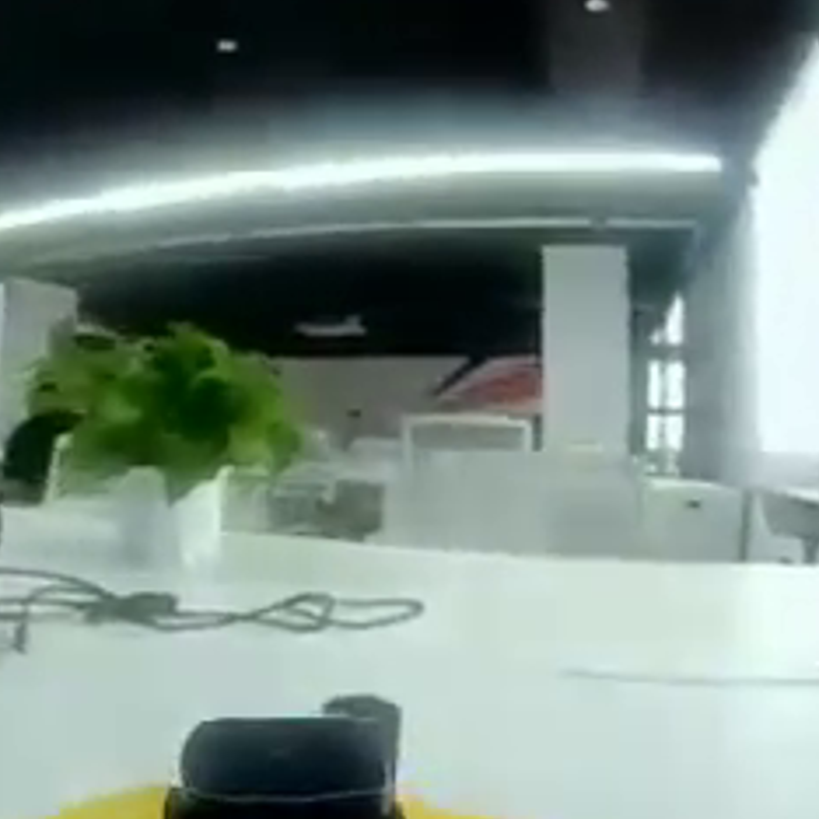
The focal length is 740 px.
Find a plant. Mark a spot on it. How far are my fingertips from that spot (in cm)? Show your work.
Where the fingertips would meet: pixel (379, 745), depth ≈ 12.8 cm
Plant: pixel (187, 407), depth ≈ 88.0 cm
Forward = object depth − fingertip depth = 88.0 − 12.8 = 75.2 cm
Right of the fingertips ≈ -16.8 cm
Down from the fingertips ≈ -9.8 cm
Total distance = √(forward² + right² + down²) = √(75.2² + (-16.8)² + (-9.8)²) = 77.7 cm
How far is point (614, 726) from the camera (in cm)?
41.7
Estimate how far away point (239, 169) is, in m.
3.825
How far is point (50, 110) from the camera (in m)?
3.185
